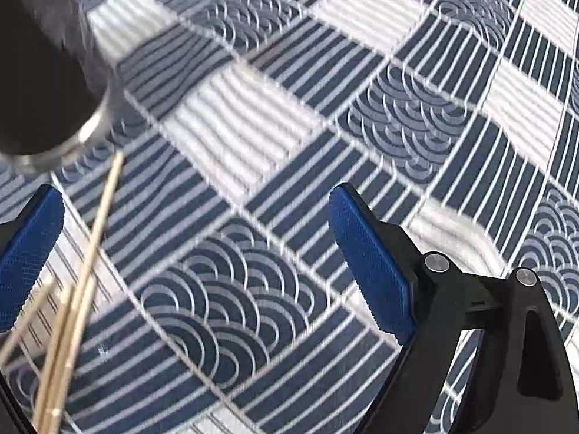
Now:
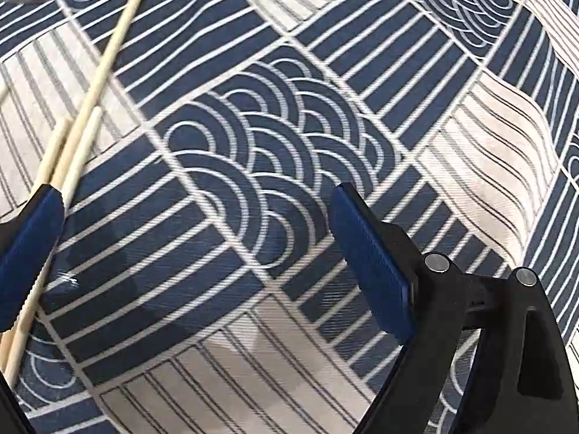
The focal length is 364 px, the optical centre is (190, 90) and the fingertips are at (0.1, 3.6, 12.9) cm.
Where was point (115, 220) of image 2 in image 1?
[109, 359]
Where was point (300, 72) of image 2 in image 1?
[247, 239]
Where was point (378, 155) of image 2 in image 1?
[311, 302]
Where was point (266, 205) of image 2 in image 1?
[219, 344]
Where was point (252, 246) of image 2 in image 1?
[209, 372]
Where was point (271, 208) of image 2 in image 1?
[222, 347]
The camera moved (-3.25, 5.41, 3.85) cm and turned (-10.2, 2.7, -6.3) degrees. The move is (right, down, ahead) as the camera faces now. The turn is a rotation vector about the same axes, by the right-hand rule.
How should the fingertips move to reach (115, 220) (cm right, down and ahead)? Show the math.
Same point in image 1: (109, 359)
Lens distortion: too large to triangulate
Estimated depth ≈ 12.3 cm
Right of the camera ≈ -2.7 cm
Down from the camera ≈ 4.7 cm
Offset = (right, down, depth) - fingertips = (-2.7, 4.7, 12.3) - (0.1, 3.6, 12.9) = (-2.8, 1.1, -0.6) cm
Would closing now pinch that exact spot? maybe
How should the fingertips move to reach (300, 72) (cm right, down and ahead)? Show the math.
Same point in image 1: (247, 239)
Lens distortion: too large to triangulate
Estimated depth ≈ 14.8 cm
Right of the camera = (x - centre x) * depth / focal length = (300 - 190) * 14.8 / 364 = 4.5 cm
Down from the camera = (y - centre y) * depth / focal length = (72 - 90) * 14.8 / 364 = -0.7 cm
Offset = (right, down, depth) - fingertips = (4.5, -0.7, 14.8) - (0.1, 3.6, 12.9) = (4.4, -4.3, 1.9) cm
Would closing now pinch that exact spot? no
